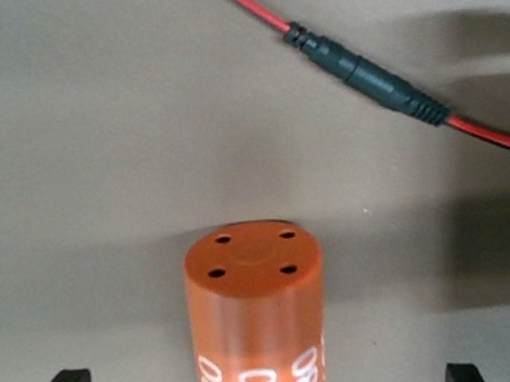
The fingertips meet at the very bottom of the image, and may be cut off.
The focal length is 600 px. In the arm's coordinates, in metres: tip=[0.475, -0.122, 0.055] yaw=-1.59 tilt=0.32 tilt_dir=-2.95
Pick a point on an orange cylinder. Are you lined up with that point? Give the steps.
Orange cylinder: at (251, 271)
Spot straight below the gripper: (271, 329)
Offset right in the picture ≈ -0.005 m
Offset up in the picture ≈ 0.014 m
Picture right, in the arm's axes = (cos(yaw), sin(yaw)) = (cos(-1.59), sin(-1.59)) = (-0.019, -1.000)
Picture up, in the arm's axes = (-sin(yaw), cos(yaw)) = (1.000, -0.019)
Move = offset right × picture right + offset up × picture up = -0.005 × (-0.019, -1.000) + 0.014 × (1.000, -0.019) = (0.014, 0.005) m
Target = tip + move = (0.475, -0.122) + (0.014, 0.005) = (0.489, -0.117) m
Distance to move = √(0.014² + 0.005²) = 0.015 m
Lined up (within 0.02 m)? 0.015 < 0.02, so yes
